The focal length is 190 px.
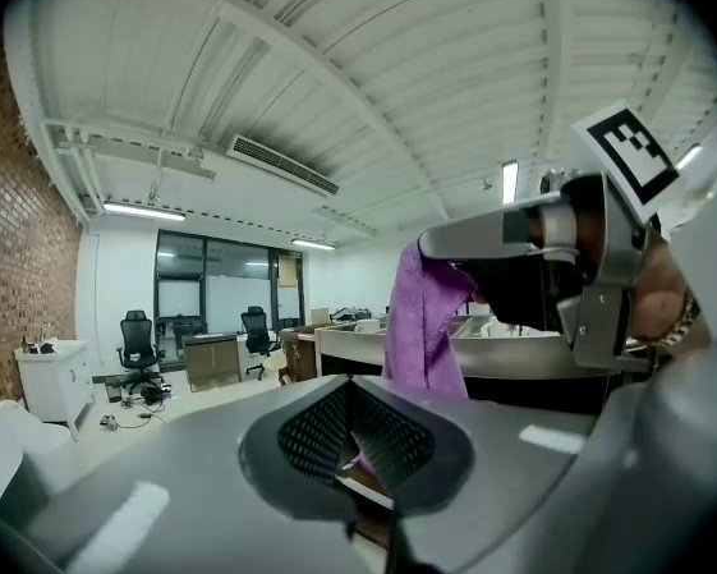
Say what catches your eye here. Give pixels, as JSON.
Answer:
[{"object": "cloth", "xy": [428, 327]}]

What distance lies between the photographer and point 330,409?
8.7 centimetres

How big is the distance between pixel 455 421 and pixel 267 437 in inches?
2.67

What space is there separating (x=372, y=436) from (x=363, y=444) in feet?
0.043

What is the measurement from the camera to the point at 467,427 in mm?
58

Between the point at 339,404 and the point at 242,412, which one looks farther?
the point at 339,404

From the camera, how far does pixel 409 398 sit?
8.1 cm

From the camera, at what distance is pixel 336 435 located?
91 mm

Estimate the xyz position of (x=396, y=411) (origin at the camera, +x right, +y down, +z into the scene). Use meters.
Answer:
(0.016, 0.052, 0.073)

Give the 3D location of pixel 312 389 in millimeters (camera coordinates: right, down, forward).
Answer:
(-23, 52, 90)

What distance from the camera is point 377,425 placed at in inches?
3.29

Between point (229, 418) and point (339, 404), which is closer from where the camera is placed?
point (229, 418)

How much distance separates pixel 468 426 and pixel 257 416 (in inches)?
3.17

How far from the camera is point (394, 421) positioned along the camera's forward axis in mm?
74

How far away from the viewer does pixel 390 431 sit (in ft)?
0.249

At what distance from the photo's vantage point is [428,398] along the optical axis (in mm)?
80

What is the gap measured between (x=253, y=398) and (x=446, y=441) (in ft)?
0.270
